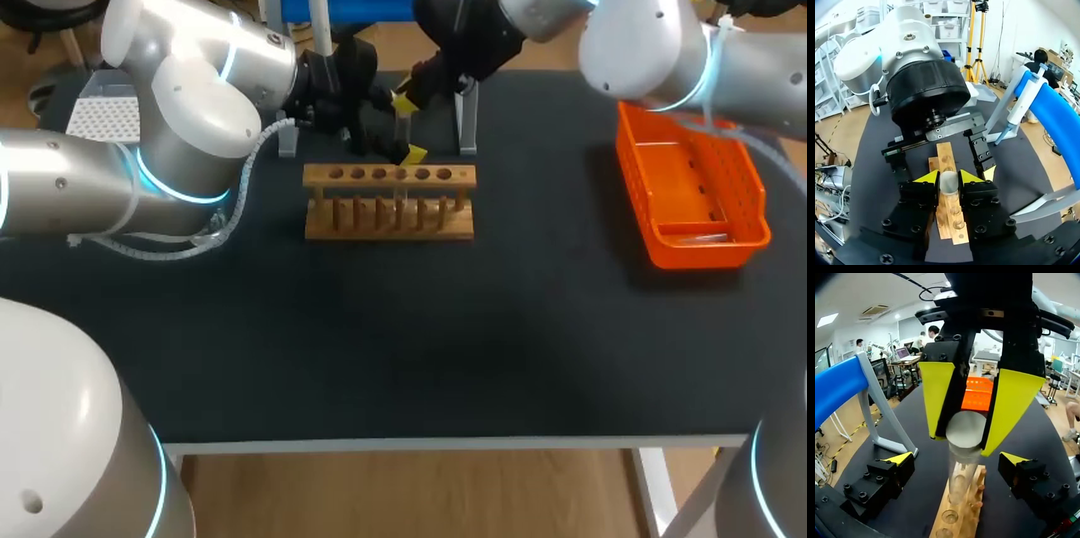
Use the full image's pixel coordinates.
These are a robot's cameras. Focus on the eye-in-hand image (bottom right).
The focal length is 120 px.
1. Camera distance of pixel 914,404, in millimeters?
~510 millimeters.
2. Please estimate how far pixel 905,333 lies from pixel 914,404. Give it in millimeters.
~6164 millimeters.
3. Which is nearer in depth, pixel 911,427 or pixel 992,472?
Pixel 992,472.
